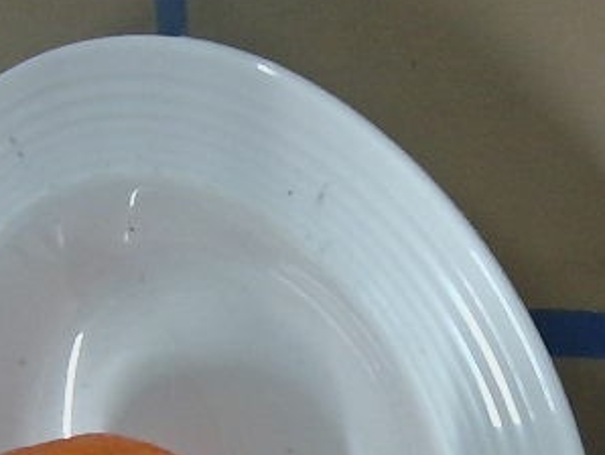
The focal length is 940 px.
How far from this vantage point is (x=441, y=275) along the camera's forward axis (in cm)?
17.3

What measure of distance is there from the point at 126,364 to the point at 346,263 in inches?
3.45

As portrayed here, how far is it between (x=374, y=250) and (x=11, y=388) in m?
0.129

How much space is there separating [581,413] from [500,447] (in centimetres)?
3.0

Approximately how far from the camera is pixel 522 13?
19.4 cm

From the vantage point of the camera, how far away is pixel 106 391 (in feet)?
0.825

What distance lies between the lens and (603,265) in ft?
0.614

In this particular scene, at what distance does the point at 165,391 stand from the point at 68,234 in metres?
0.046

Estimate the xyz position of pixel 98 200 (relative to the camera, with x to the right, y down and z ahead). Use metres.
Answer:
(-0.049, -0.006, 0.230)

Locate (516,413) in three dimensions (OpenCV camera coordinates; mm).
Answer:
(39, 33, 166)

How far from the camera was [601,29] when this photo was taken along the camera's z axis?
0.609 ft

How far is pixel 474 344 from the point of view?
17.1cm

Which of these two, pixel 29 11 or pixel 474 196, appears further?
pixel 29 11

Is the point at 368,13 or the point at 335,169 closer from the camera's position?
the point at 335,169

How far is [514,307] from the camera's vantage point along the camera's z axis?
16.4 cm

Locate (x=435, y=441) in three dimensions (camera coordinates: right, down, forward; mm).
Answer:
(26, 42, 181)

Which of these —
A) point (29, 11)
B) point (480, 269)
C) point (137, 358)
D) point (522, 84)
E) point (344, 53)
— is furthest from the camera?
point (29, 11)

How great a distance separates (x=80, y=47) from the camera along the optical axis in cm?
21.5

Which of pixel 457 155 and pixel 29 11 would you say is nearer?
pixel 457 155

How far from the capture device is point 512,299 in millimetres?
164

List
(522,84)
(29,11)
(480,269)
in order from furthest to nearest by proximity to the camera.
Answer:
(29,11)
(522,84)
(480,269)

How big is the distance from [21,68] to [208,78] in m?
0.053
